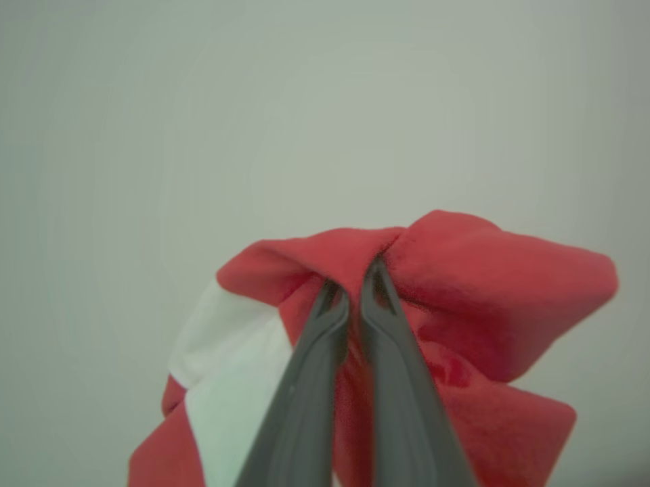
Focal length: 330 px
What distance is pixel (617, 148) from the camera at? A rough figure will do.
42 cm
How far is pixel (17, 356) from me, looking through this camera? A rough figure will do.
38 cm
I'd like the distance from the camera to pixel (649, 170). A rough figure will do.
42 cm
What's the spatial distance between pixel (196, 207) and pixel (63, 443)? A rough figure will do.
33 cm
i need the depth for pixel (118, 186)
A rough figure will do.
38 cm
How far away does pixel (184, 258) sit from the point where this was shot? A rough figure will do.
39 cm
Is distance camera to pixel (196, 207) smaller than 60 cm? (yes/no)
yes
